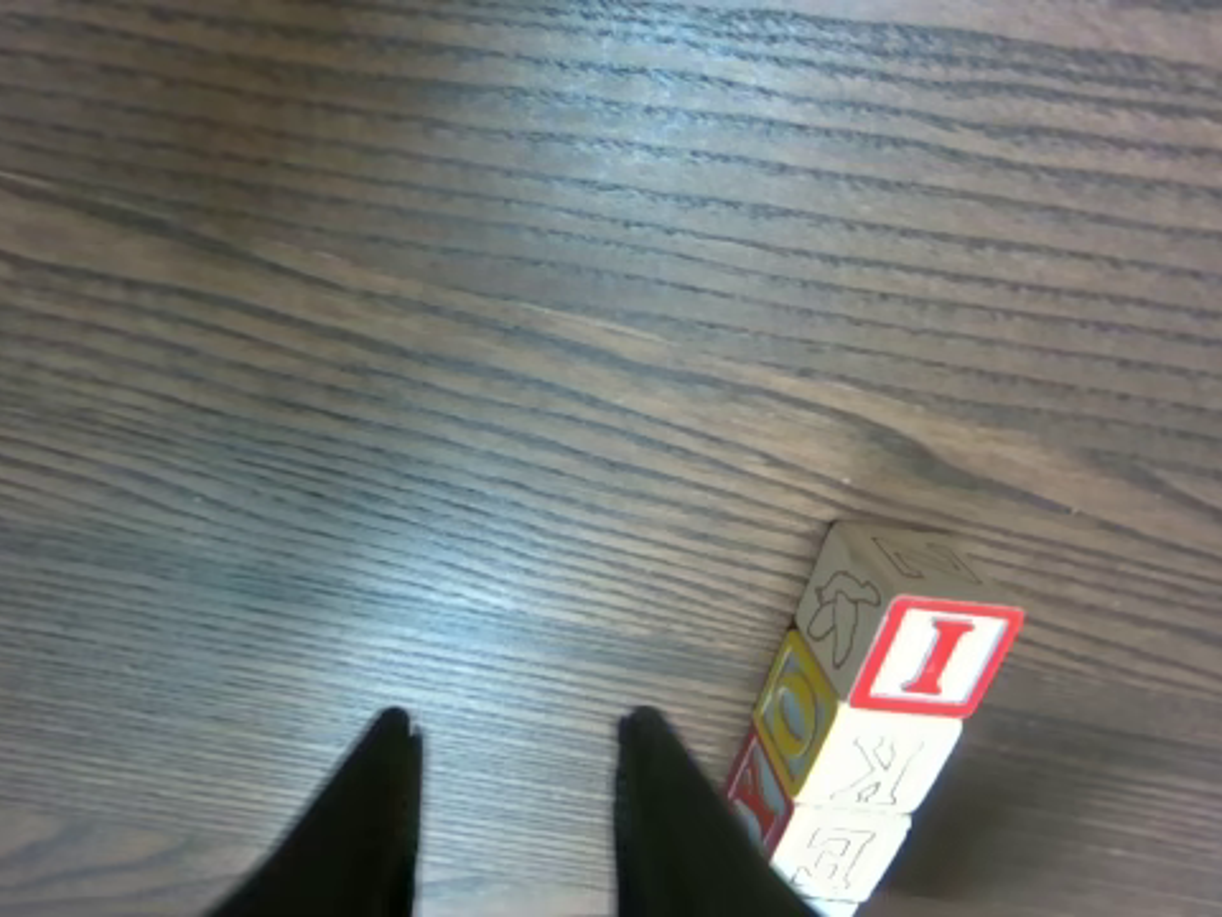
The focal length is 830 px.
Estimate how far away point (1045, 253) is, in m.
0.166
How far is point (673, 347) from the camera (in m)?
0.170
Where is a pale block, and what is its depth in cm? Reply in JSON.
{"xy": [907, 622], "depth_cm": 16.6}
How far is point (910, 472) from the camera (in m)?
0.186
